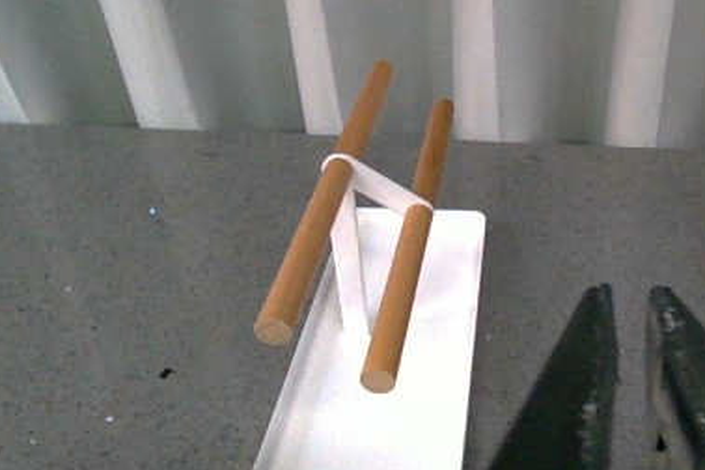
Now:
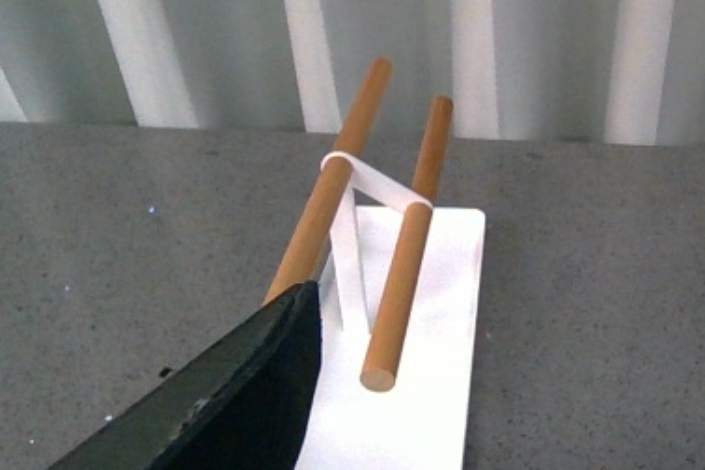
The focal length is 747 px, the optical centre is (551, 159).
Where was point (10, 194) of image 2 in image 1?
[11, 195]
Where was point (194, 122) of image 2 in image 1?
[196, 123]
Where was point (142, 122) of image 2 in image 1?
[143, 123]
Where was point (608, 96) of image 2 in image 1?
[609, 98]
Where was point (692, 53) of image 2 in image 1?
[693, 55]
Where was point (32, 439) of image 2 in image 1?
[33, 439]
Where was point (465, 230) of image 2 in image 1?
[465, 232]
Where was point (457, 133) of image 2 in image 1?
[458, 135]
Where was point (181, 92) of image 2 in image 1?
[183, 93]
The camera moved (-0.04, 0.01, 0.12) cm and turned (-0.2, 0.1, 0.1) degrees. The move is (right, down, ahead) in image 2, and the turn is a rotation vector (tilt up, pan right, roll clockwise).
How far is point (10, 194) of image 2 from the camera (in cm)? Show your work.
Same point in image 1: (11, 195)
Lens distortion: too large to triangulate
Depth ≈ 58.9 cm
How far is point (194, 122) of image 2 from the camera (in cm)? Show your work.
Same point in image 1: (196, 123)
Lens distortion: small
With the camera's turn undone = (196, 123) rotated by (0.2, -0.1, -0.1) degrees = (194, 121)
Shift in y = 121 - 122 = -1 px, too small to triangulate
Depth ≈ 68.6 cm
